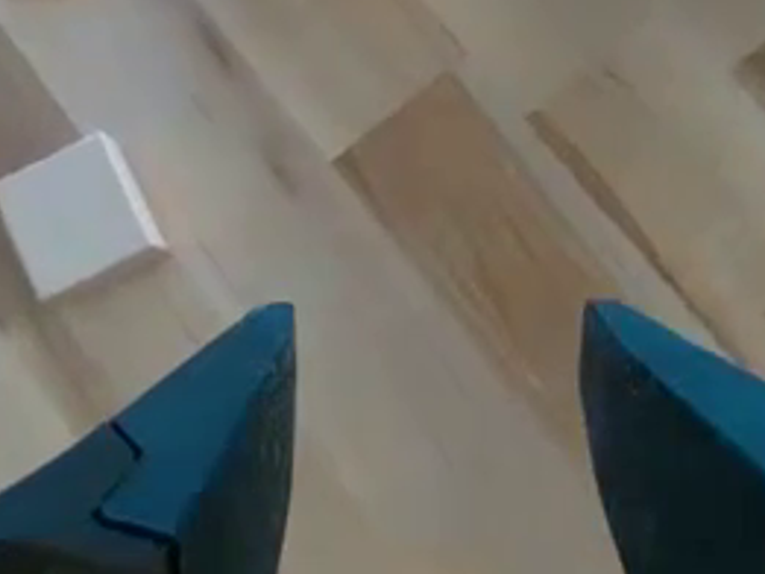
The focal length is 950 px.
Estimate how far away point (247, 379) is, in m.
0.083
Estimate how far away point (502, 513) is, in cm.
21.3
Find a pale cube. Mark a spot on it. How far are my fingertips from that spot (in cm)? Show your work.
Where the fingertips would meet: at (451, 340), depth ≈ 10.9 cm
Pale cube: at (80, 212), depth ≈ 22.1 cm
Forward = object depth - fingertip depth = 22.1 - 10.9 = 11.2 cm
Right of the fingertips ≈ -7.5 cm
Down from the fingertips ≈ -1.1 cm
Distance = sqrt(forward^2 + right^2 + down^2) = sqrt(11.2^2 + (-7.5)^2 + (-1.1)^2) = 13.5 cm
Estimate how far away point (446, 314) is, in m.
0.223
